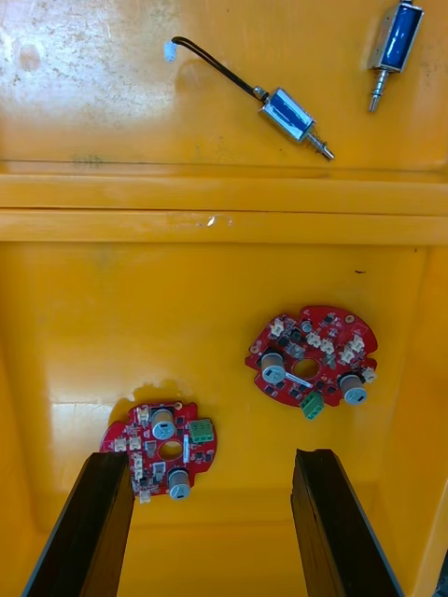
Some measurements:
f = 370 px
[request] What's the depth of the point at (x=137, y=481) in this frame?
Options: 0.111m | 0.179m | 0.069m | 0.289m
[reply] 0.289m
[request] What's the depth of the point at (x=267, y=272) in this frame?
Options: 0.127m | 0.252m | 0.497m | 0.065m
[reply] 0.252m
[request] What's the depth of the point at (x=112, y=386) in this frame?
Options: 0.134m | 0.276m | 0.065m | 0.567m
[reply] 0.276m
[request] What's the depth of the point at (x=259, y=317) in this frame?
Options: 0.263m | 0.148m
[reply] 0.263m
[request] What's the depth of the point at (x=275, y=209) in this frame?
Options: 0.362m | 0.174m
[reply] 0.174m
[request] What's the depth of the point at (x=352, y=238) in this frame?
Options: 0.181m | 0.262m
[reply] 0.181m
